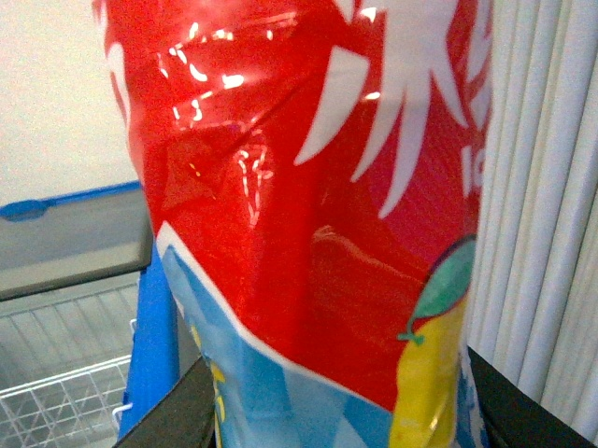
[request] Find the depth of the spot at (309,188). (in meters)
[reply] 0.057 m
[request] which is nearer, the spot at pixel (592,178) or the spot at pixel (199,385)
[reply] The spot at pixel (199,385)
[request] The spot at pixel (576,301) — depth (meters)?
[reply] 0.413 m
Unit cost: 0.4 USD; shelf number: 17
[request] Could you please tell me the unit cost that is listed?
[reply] 0.4 USD
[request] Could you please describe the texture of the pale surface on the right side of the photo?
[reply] It has vertical ridges or folds running along it.
[request] Looking at this photo, what's the depth of the spot at pixel (23,207) (meters)?
[reply] 0.726 m
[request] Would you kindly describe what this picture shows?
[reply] A shiny, colorful package fills much of the view near dark gripper fingers, with a white wire rack on the left and a pale ridged surface on the right.
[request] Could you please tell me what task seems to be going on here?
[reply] Holding or moving a shiny package
